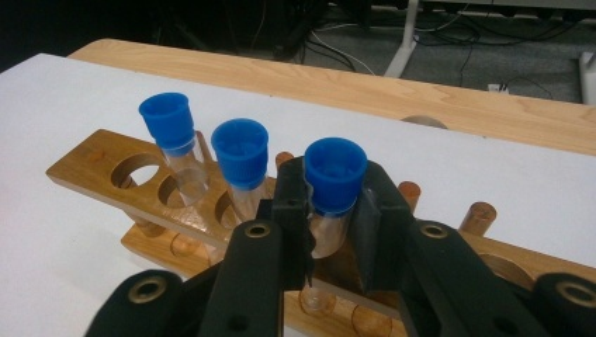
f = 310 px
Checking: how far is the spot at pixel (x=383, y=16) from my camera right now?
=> Depth: 74.1 in.
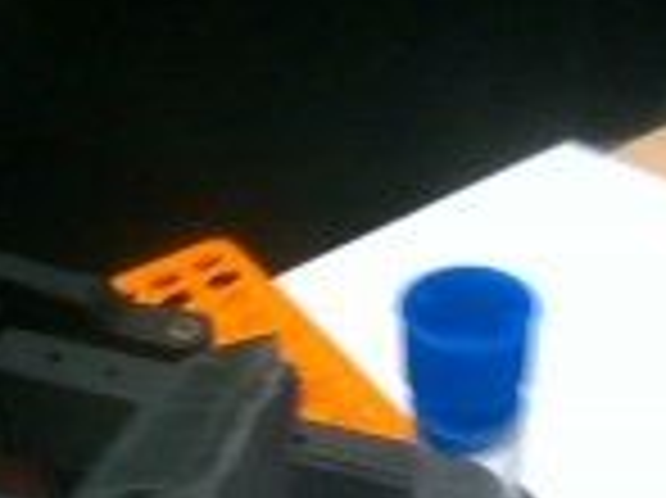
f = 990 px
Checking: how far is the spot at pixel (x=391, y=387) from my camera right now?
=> Depth: 17.7 in.
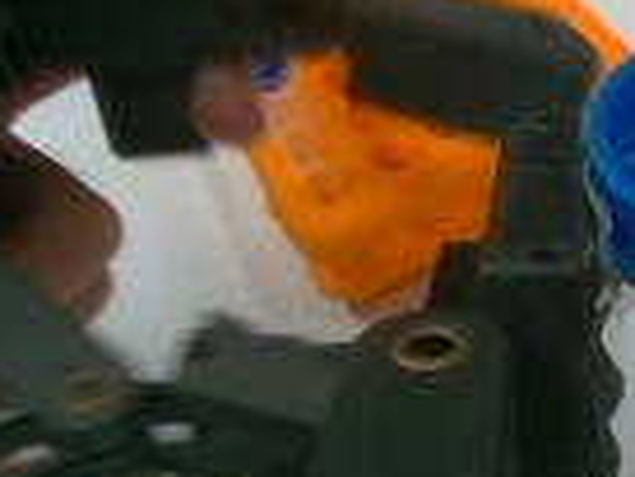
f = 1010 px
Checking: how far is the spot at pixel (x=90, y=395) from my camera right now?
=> Depth: 4.1 in.
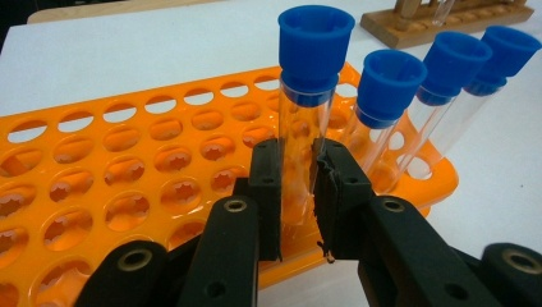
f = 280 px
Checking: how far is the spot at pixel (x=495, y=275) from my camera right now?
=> Depth: 2.2 in.
